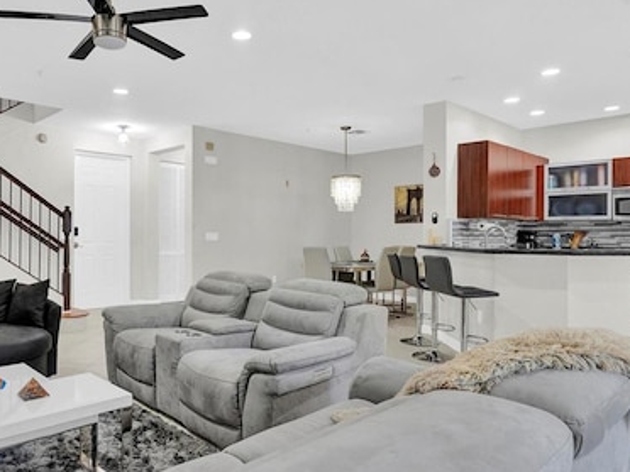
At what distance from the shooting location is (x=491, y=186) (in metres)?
5.84

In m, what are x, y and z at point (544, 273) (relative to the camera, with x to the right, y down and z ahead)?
(2.03, 0.34, 4.89)

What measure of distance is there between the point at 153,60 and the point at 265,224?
3.91 m

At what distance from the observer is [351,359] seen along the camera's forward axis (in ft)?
8.83

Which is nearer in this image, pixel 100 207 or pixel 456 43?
pixel 456 43

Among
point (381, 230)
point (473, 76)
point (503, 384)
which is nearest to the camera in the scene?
point (503, 384)

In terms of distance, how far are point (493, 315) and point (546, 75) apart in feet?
7.64

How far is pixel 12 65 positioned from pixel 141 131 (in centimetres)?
286

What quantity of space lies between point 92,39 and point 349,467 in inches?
119

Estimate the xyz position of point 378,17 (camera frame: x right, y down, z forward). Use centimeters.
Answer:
(42, -153, 367)

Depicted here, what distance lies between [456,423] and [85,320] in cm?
577

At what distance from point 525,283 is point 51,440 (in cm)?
419

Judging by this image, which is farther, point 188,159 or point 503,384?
point 188,159

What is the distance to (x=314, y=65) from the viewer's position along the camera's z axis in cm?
462

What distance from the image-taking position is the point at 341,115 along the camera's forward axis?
259 inches

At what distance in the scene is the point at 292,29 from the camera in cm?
380

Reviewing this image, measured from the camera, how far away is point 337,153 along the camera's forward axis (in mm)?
9433

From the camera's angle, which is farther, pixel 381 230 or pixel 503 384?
pixel 381 230

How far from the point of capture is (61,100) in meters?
5.43

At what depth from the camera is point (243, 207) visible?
297 inches

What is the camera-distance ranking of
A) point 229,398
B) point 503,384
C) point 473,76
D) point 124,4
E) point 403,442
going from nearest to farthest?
point 403,442 < point 503,384 < point 229,398 < point 124,4 < point 473,76

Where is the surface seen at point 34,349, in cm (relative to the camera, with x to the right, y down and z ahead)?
(-193, 78, 325)

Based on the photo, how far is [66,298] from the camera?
594 centimetres
